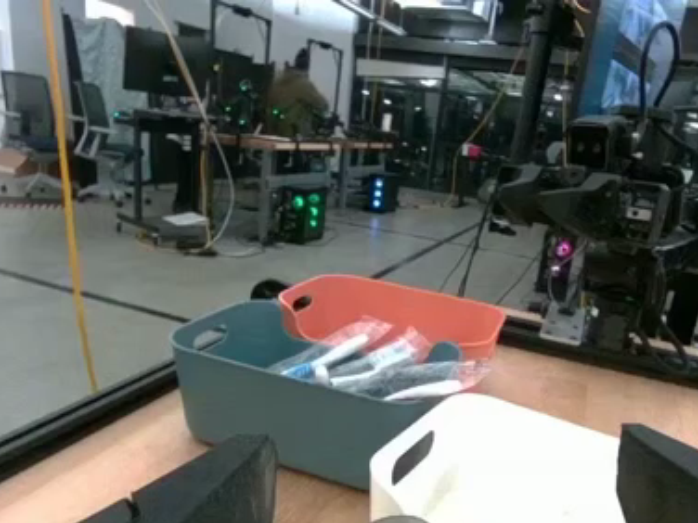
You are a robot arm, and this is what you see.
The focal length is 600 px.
To center the gripper on the teal bin seen at <329, 425>, go left or right? Reply in plain English.
I'd say left.
Give the along-axis distance from the fingertip plane to the teal bin seen at <329, 425>. Use centimeters. Reply in plain English.
Something like 25.2cm.
